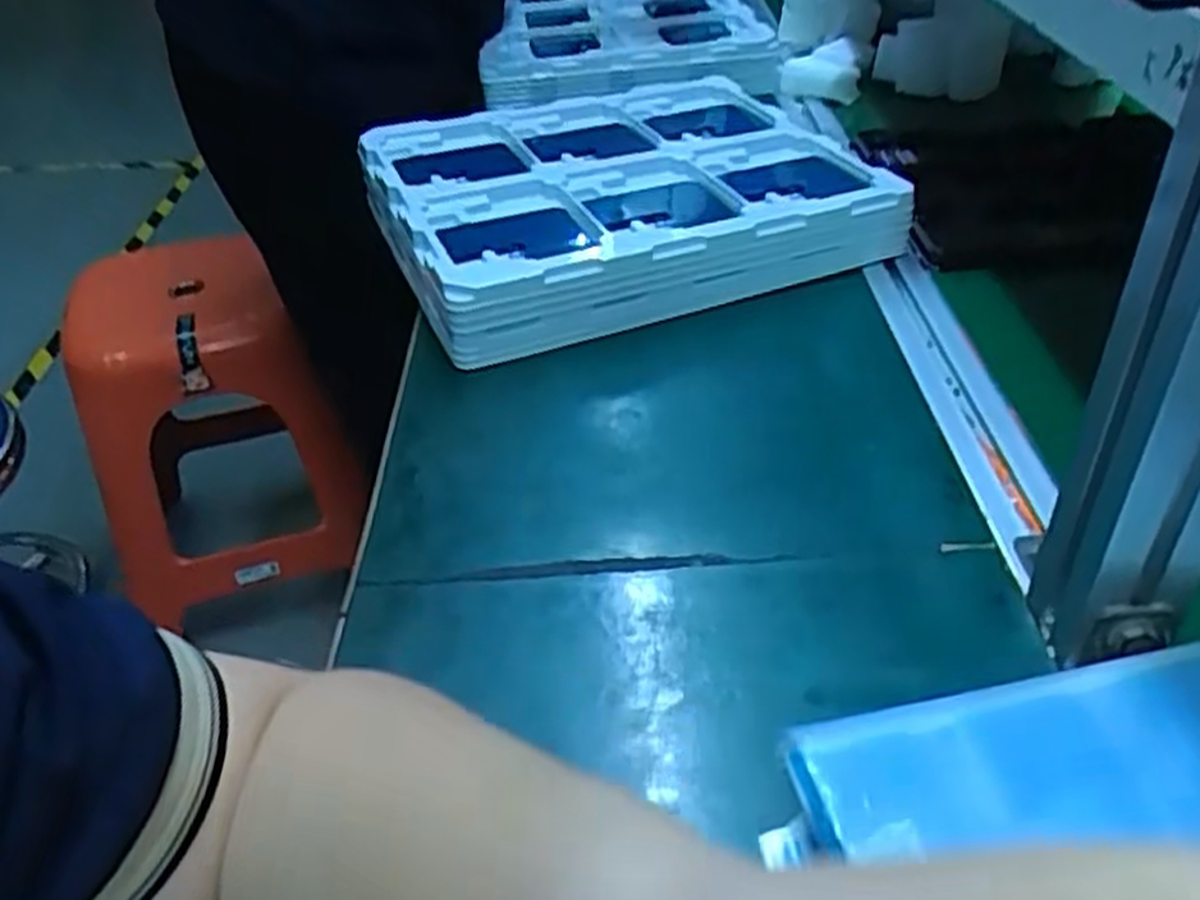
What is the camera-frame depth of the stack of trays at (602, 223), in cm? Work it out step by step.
Edge pixels: (419, 307), (907, 181)
Physical size across the line of sight ~ 37.5 cm
Size in pixels = sqrt((907 - 419)**2 + (307 - 181)**2) = 504 px
Focal length ~ 960 px
Distance = focal length * physical size / size in pixels = 960 * 37.5 / 504 = 71.4 cm
